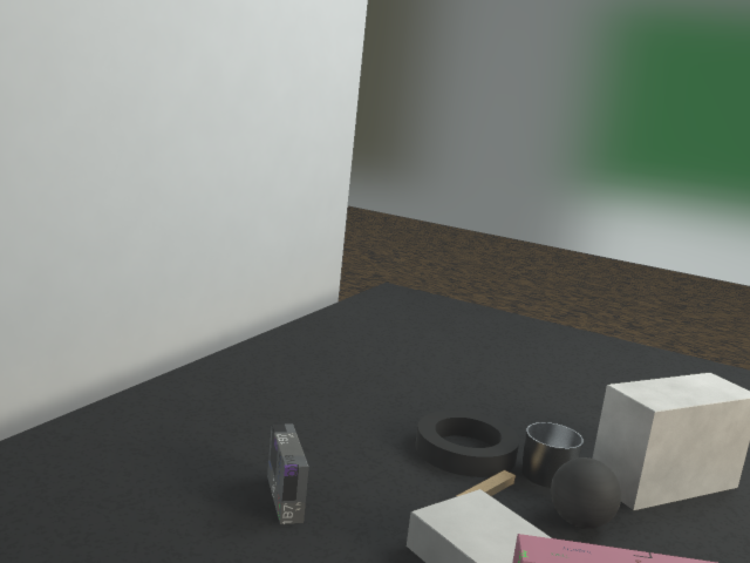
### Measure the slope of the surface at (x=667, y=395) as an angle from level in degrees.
approximately 0°

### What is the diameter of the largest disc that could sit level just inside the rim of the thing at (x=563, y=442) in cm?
approximately 5.8 cm

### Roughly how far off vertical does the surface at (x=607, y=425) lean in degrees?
approximately 0°

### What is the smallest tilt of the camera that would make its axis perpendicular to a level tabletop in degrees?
approximately 75°

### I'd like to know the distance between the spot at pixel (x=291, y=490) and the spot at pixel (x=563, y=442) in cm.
approximately 33.1 cm

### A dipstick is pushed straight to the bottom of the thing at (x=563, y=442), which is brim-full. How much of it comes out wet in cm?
approximately 4.1 cm

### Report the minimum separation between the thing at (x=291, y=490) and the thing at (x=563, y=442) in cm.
approximately 25.4 cm

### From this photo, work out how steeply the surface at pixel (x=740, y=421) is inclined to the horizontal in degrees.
approximately 90°

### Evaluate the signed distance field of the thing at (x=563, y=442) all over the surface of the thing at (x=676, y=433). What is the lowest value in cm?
approximately 1.6 cm

